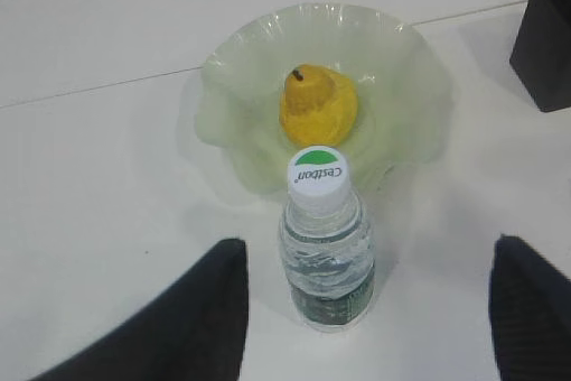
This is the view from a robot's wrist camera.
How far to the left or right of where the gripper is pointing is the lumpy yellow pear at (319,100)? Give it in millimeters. left by 36
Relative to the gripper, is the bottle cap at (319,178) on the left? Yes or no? yes
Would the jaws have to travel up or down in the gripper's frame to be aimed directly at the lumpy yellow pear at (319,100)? down
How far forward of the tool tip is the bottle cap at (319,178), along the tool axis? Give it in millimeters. 143
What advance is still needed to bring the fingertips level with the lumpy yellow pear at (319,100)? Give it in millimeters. 321
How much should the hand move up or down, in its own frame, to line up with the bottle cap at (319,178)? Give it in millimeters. down by 46
